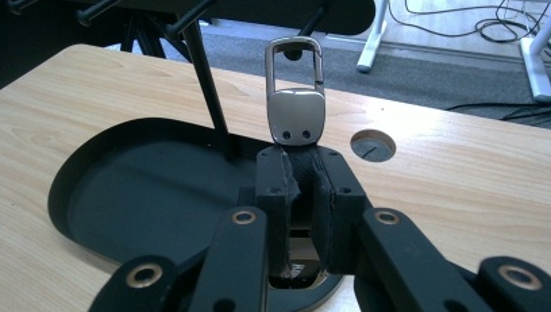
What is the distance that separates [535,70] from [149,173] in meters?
1.76

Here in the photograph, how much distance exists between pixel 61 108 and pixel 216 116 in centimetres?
28.3

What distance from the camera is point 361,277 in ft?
0.25

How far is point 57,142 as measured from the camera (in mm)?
360

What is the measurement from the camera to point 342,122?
0.36 metres

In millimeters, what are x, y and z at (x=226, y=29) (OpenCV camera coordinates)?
(-315, -810, 1857)

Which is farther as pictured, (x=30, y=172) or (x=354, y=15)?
(x=30, y=172)

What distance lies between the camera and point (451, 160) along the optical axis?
0.31 metres

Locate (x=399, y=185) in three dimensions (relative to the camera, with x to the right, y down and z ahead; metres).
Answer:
(0.124, 0.030, 0.296)

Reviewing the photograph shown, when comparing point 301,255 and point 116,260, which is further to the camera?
point 116,260

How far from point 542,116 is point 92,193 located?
162.7 centimetres

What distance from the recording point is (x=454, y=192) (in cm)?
28.8

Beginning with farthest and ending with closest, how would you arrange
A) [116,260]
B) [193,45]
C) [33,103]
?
[33,103] > [116,260] > [193,45]

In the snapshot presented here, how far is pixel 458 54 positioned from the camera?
1.54 metres

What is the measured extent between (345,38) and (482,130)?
4.958ft

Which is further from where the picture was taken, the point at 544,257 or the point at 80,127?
the point at 80,127

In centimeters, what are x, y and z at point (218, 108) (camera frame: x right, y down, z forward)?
(-5.1, -4.2, 26.2)

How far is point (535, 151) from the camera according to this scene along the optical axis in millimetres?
315

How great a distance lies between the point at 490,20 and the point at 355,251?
222.8 centimetres

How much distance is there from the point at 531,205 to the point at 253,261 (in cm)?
32.7

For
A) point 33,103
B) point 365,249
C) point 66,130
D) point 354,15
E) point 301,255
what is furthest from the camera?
point 33,103

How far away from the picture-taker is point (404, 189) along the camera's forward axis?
11.52 inches

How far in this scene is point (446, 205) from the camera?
0.916 ft
